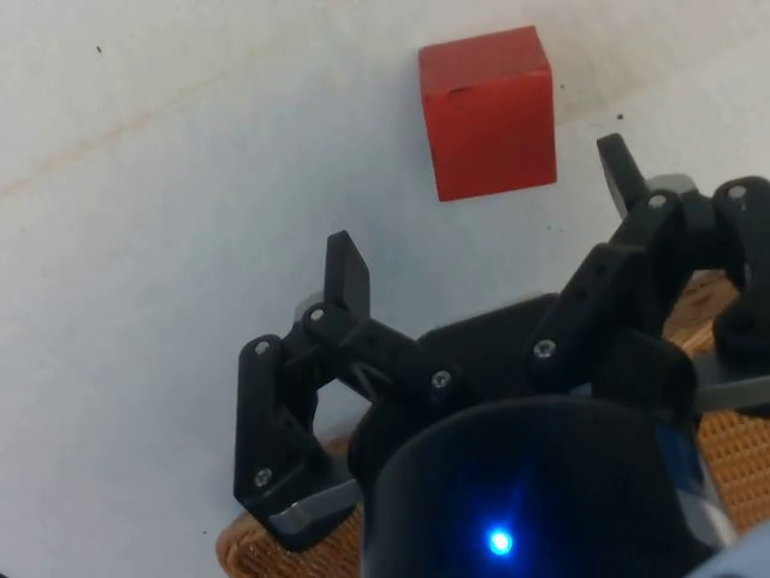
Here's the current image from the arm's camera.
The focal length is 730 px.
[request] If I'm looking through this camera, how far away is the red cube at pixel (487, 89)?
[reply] It's about 10.5 in away.
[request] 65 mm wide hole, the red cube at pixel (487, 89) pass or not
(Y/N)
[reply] Y
